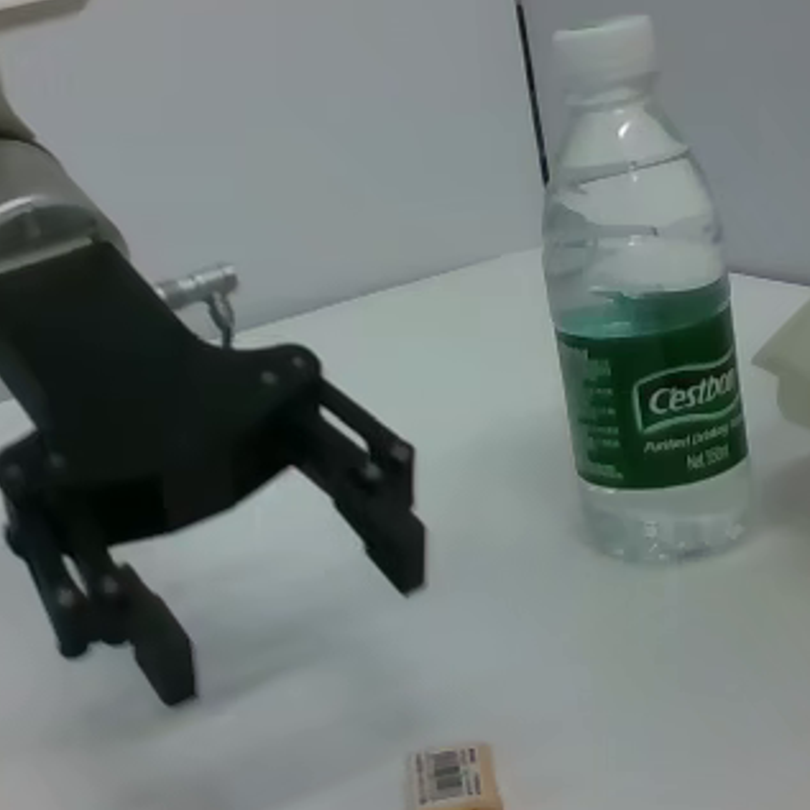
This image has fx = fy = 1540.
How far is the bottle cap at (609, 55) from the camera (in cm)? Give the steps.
Real size ~ 3.0 cm
Opposite edges: (561, 67), (656, 45)
Apparent size = sqrt((656 - 561)**2 + (67 - 45)**2) = 98 px
Distance = focal length * real size / apparent size = 1540 * 3.0 / 98 = 47.1 cm
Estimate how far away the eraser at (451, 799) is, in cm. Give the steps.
Real size ~ 2.2 cm
Opposite edges: (410, 807), (498, 792)
Apparent size = sqrt((498 - 410)**2 + (807 - 792)**2) = 89 px
Distance = focal length * real size / apparent size = 1540 * 2.2 / 89 = 38.1 cm
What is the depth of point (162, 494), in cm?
38.5
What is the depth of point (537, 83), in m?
1.01
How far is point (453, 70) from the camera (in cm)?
99.0
